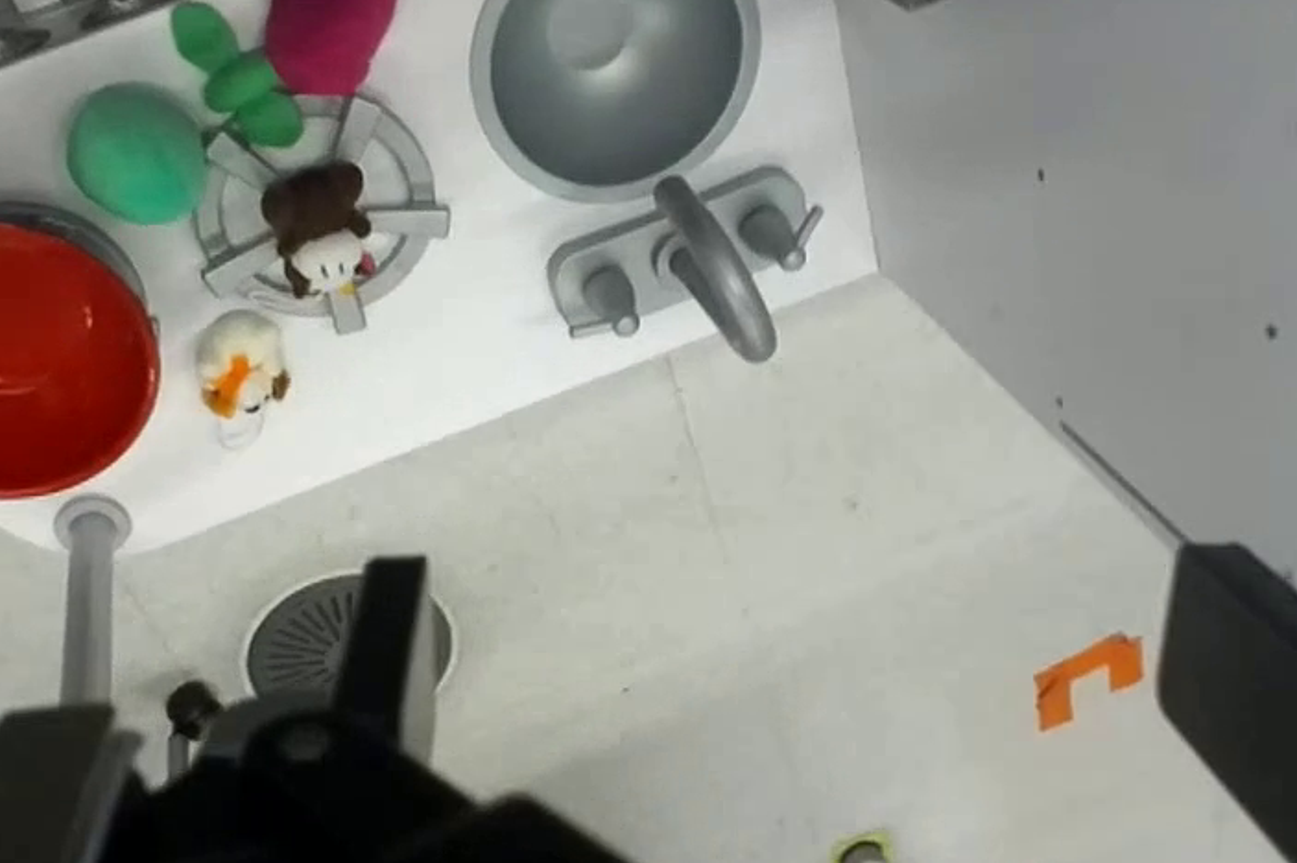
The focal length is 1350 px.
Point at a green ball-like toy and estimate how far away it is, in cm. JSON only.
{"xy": [139, 159], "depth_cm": 64.8}
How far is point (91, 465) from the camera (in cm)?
72.8
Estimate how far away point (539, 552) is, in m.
1.439
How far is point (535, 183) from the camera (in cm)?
73.6
